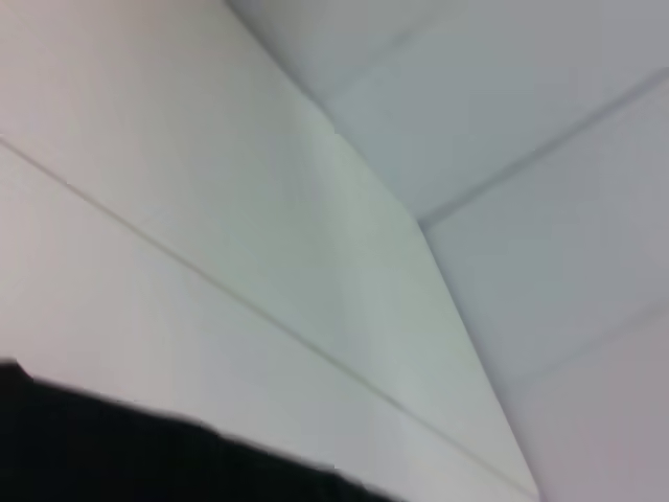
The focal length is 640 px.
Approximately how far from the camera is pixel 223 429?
35.5 centimetres

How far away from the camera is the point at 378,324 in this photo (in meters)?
0.709

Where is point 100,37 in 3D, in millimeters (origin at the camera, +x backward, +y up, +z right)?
(-490, 166, -172)

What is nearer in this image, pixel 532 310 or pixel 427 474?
pixel 427 474

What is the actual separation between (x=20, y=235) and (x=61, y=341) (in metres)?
0.055

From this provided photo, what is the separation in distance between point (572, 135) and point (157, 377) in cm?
103.8

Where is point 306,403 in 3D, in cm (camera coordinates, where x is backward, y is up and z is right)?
(-46.1, -10.7, -1.5)

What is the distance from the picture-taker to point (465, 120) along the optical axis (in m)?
1.116

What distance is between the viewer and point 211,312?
0.414m

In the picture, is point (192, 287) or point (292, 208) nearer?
point (192, 287)

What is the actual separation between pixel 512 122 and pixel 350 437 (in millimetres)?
808

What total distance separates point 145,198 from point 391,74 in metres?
0.695

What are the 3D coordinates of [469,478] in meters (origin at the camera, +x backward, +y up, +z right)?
(-0.700, -0.244, 0.155)

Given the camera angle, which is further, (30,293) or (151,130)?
(151,130)

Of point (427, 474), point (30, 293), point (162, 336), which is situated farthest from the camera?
point (427, 474)

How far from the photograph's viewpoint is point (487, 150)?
1.171 metres

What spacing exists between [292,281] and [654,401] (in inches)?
25.38

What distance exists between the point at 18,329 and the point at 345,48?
31.75 inches

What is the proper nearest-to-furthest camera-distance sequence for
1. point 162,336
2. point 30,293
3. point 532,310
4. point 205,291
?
point 30,293, point 162,336, point 205,291, point 532,310

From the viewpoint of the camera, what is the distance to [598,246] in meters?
1.068

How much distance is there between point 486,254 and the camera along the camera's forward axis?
1179mm

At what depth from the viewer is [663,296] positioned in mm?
978

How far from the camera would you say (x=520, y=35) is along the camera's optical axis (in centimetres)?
102.0
